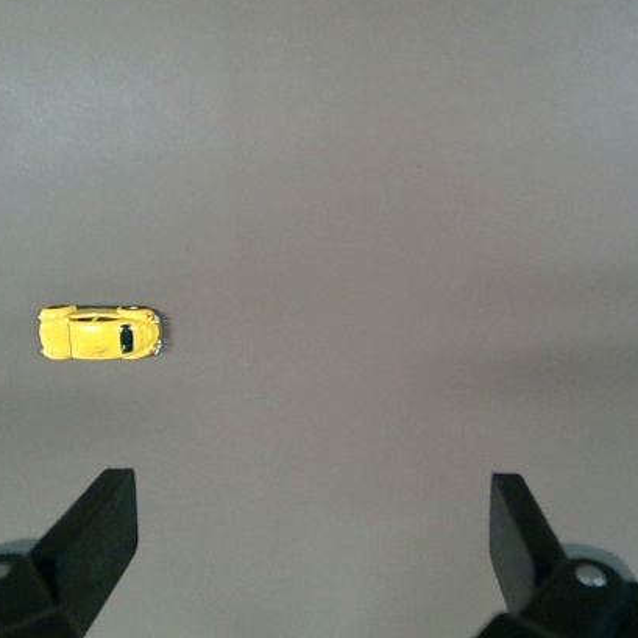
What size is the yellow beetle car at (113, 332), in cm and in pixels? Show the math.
Real size: about 10.3 cm
Edge pixels: (39, 332), (161, 332)
Apparent size = 161 - 39 = 122 px
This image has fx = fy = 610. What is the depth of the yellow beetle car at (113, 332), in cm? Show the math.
Distance from the camera = focal length * real size / apparent size = 610 * 10.3 / 122 = 51.5 cm
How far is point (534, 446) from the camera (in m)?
0.565
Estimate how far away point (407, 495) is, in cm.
57.3
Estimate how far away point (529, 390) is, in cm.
55.6
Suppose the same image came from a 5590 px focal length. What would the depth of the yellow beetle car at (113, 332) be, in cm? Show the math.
Distance from the camera = focal length * real size / apparent size = 5590 * 10.3 / 122 = 471.9 cm
